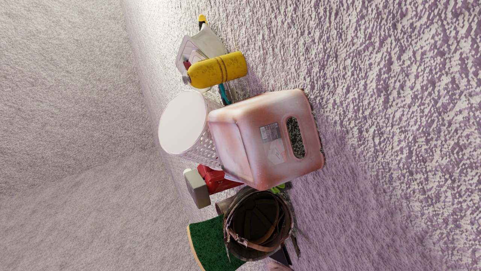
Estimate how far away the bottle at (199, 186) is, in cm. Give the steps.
Opposite edges: (189, 168), (205, 207)
Real span: about 14.1 cm
Apparent span = sqrt((205 - 189)^2 + (207 - 168)^2) = 42 px
Focal length: about 340 px
Distance = focal length * real span / apparent span = 340 * 14.1 / 42 = 114.1 cm
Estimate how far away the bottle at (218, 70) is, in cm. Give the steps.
Opposite edges: (182, 80), (245, 61)
Real span: about 17.3 cm
Apparent span = sqrt((245 - 182)^2 + (80 - 61)^2) = 66 px
Distance = focal length * real span / apparent span = 340 * 17.3 / 66 = 89.1 cm
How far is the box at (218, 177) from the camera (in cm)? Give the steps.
Opposite edges: (197, 168), (243, 183)
Real span: about 16.1 cm
Apparent span = sqrt((243 - 197)^2 + (183 - 168)^2) = 48 px
Distance = focal length * real span / apparent span = 340 * 16.1 / 48 = 114.0 cm
